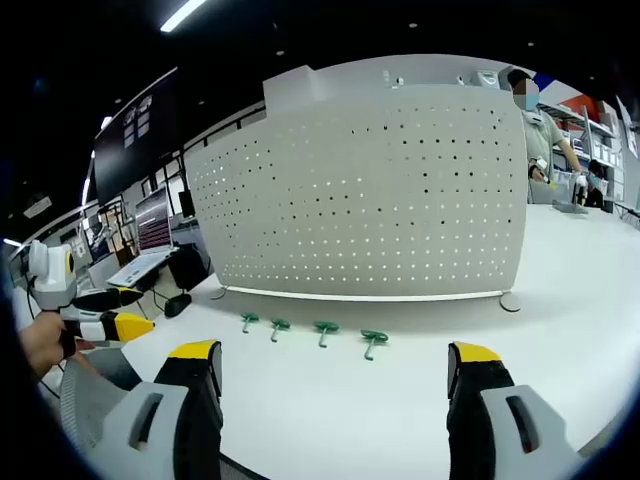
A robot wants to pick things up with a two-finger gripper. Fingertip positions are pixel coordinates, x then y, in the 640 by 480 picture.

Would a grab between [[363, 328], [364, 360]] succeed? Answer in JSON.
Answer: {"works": true}

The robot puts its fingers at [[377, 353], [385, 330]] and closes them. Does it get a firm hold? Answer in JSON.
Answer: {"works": true}

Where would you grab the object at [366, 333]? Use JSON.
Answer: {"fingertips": [[353, 334], [397, 341]]}

